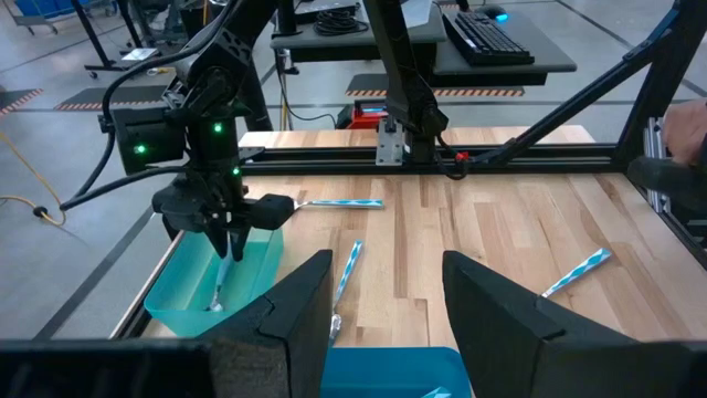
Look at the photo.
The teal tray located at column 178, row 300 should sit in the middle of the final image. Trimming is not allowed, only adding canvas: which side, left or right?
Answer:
left
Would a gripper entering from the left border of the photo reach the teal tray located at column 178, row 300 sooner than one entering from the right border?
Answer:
yes
